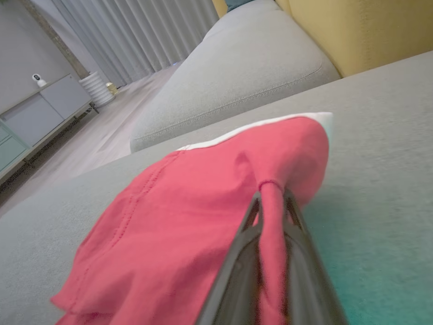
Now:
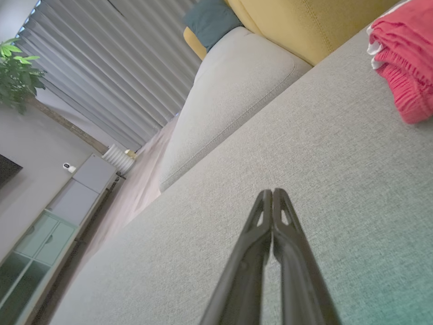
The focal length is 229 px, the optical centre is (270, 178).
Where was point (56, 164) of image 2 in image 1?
[26, 72]
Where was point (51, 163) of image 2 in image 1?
[20, 69]
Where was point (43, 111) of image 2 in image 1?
[28, 8]
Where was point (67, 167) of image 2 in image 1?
[36, 79]
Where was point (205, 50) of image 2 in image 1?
[227, 8]
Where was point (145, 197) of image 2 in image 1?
[114, 140]
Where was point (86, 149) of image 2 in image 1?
[64, 67]
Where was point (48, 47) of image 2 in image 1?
out of view
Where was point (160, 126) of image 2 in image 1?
[152, 70]
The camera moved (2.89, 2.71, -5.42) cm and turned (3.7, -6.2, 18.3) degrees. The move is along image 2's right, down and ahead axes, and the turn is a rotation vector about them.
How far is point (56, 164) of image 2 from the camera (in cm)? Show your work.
Same point in image 1: (26, 72)
Lens distortion: too large to triangulate
Estimated depth ≈ 266.6 cm
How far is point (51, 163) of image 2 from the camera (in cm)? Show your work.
Same point in image 1: (20, 69)
Lens distortion: too large to triangulate
Estimated depth ≈ 261.7 cm
